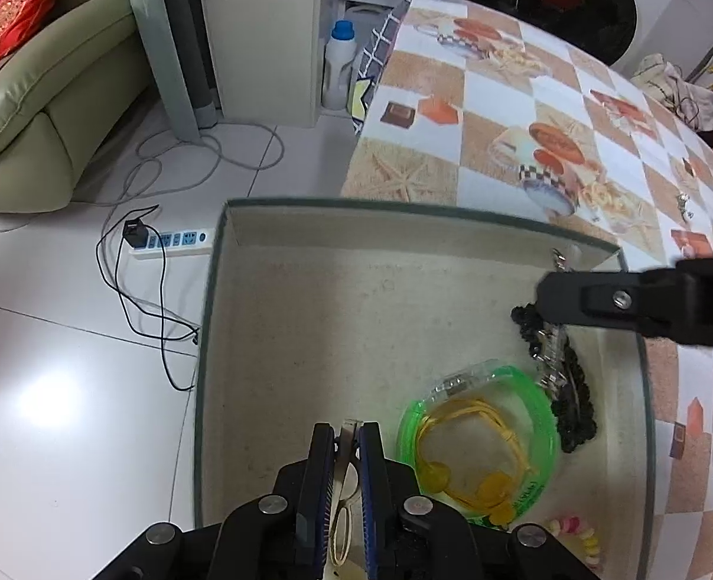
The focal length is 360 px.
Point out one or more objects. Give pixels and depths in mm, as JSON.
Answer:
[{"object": "shallow beige tray", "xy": [403, 214], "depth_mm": 157}]

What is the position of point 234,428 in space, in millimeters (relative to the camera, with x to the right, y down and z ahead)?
(-51, 56, 137)

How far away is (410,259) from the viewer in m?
0.18

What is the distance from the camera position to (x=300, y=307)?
162 mm

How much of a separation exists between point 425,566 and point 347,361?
3.99 inches

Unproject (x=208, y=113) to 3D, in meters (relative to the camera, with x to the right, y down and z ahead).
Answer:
(-0.392, -0.495, 0.856)

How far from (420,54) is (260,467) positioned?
0.32 m

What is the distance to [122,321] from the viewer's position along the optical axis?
0.69 m

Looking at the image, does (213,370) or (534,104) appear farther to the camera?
(534,104)

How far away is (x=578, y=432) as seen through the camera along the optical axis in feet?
0.48

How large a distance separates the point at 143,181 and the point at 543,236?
976mm

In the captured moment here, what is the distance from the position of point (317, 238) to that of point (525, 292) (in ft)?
0.37

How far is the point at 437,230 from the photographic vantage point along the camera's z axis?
166 millimetres

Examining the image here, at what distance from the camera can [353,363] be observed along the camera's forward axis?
15.5 centimetres

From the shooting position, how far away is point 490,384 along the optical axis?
15.5 centimetres

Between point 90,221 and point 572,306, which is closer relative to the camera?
point 572,306

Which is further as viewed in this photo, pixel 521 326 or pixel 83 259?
pixel 83 259

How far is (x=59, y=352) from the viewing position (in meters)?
0.64
